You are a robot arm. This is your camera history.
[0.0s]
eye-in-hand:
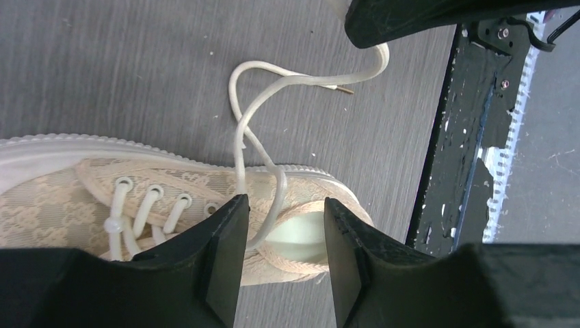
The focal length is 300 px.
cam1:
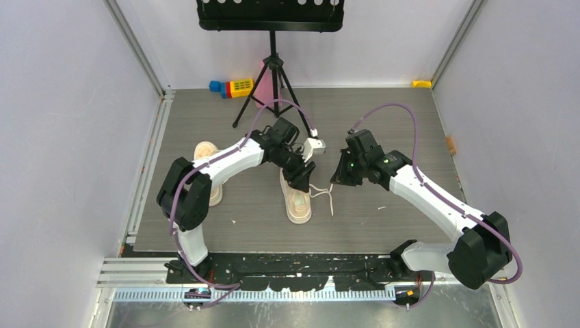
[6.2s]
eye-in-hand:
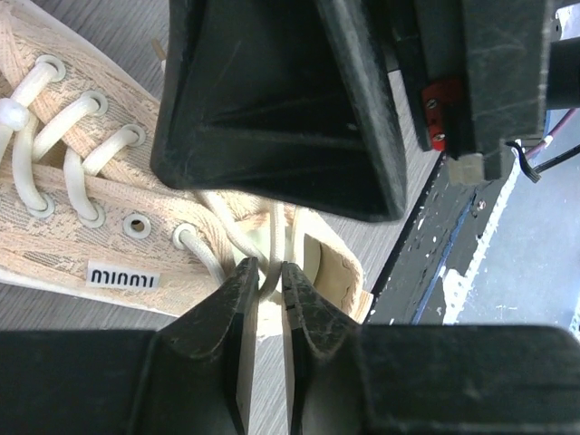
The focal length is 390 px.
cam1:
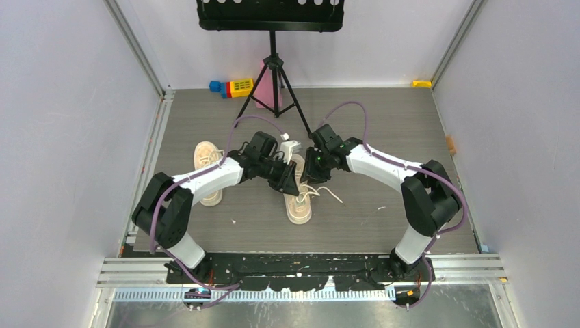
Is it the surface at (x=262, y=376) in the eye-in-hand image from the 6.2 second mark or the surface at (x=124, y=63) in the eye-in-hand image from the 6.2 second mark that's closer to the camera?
The surface at (x=124, y=63) in the eye-in-hand image from the 6.2 second mark
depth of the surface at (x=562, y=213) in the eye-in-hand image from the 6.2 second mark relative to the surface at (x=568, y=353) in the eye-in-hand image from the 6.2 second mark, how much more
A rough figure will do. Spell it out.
Fifty-one centimetres
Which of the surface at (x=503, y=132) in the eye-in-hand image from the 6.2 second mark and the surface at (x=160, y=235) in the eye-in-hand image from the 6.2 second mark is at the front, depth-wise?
The surface at (x=503, y=132) in the eye-in-hand image from the 6.2 second mark
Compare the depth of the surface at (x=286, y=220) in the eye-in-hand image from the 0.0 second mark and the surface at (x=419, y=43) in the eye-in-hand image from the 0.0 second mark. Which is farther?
The surface at (x=419, y=43) in the eye-in-hand image from the 0.0 second mark
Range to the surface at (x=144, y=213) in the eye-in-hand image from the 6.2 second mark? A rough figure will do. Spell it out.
Thirteen centimetres
